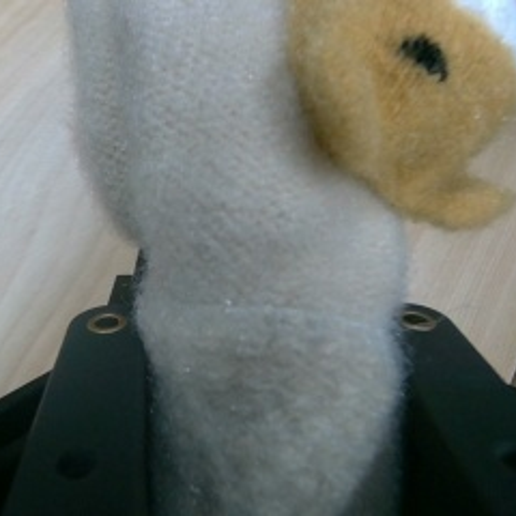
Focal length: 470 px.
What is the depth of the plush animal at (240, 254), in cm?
7.4
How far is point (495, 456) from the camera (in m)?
0.053
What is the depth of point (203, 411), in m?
0.067
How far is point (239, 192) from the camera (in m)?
0.068
